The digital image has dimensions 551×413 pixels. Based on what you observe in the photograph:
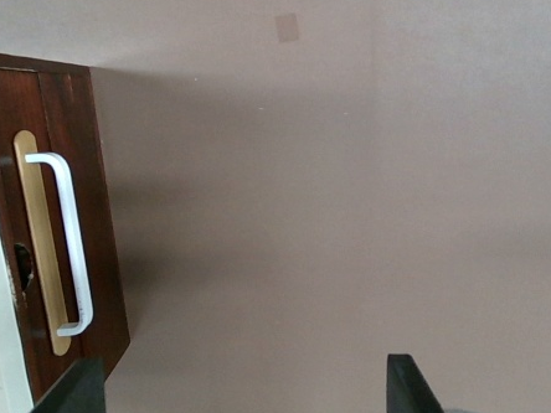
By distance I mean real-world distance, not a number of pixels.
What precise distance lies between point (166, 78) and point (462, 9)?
33.3cm

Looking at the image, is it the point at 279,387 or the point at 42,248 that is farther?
the point at 279,387

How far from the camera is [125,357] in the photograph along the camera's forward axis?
24.81 inches

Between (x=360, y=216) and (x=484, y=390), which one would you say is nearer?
(x=360, y=216)

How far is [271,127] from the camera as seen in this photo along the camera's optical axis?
0.548 m

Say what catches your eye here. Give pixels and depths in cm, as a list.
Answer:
- drawer [63, 216]: 42.8 cm
- handle [71, 243]: 43.5 cm

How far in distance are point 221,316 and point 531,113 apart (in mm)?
435

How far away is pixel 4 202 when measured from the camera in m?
0.384

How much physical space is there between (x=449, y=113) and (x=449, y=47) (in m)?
0.071

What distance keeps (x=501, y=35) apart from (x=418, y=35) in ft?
0.293

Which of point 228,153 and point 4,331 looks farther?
point 228,153

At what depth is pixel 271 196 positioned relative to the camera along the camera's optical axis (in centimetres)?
56.8

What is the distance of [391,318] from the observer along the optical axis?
1.957ft

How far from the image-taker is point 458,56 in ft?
1.700

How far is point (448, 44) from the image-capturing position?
51.5 centimetres

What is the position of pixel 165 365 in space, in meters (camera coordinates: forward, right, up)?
(0.630, -0.142, -0.205)

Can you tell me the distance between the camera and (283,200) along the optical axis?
0.568m

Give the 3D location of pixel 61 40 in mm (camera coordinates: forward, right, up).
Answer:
(537, -243, 189)
